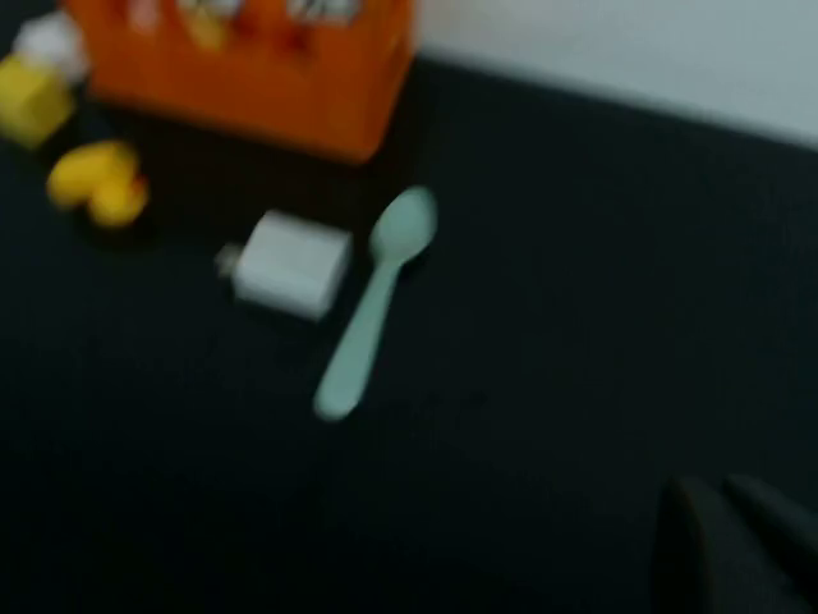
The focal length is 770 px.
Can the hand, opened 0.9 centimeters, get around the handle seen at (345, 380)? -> No.
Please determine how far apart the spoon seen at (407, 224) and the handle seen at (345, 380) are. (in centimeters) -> 12.0 centimeters.
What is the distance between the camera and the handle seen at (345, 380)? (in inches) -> 16.8 inches.
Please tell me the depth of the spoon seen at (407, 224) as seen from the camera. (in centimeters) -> 49.2 centimeters.
